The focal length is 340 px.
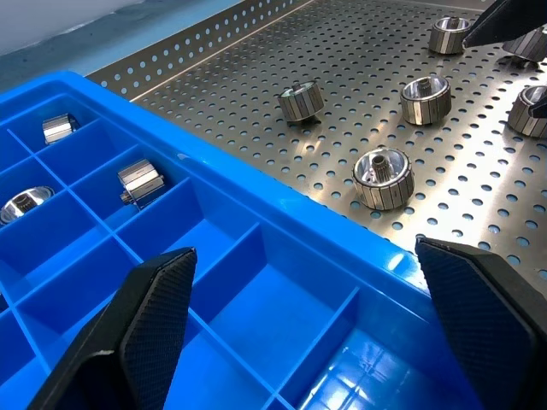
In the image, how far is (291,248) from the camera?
15.0 cm

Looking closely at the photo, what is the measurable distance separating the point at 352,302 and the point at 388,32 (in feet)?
1.190

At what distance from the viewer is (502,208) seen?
0.679 ft

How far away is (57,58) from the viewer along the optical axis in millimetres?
424

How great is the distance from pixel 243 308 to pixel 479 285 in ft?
0.390

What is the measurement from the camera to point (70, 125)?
246 millimetres

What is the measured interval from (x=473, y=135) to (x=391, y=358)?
19.2 cm

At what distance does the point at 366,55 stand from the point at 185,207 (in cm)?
27.2

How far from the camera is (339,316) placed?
12.7cm

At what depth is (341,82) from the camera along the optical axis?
0.322 meters

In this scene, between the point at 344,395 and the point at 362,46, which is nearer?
the point at 344,395

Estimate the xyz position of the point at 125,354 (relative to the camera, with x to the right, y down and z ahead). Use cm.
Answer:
(-2.7, 2.6, 6.1)

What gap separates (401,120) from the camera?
276 millimetres

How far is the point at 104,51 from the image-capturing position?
43.0 cm

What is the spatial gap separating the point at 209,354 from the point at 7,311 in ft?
0.291

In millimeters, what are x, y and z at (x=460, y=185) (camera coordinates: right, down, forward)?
(124, -16, 223)

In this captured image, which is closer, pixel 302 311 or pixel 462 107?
pixel 302 311

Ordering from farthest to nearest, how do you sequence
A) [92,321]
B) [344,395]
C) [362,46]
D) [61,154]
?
[362,46]
[61,154]
[344,395]
[92,321]

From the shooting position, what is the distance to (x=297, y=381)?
0.404 feet

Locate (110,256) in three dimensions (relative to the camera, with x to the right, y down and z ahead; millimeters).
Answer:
(-82, 24, 169)

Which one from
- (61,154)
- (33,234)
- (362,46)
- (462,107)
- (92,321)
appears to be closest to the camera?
(92,321)

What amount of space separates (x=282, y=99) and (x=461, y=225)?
0.165m

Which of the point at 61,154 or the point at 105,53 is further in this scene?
the point at 105,53
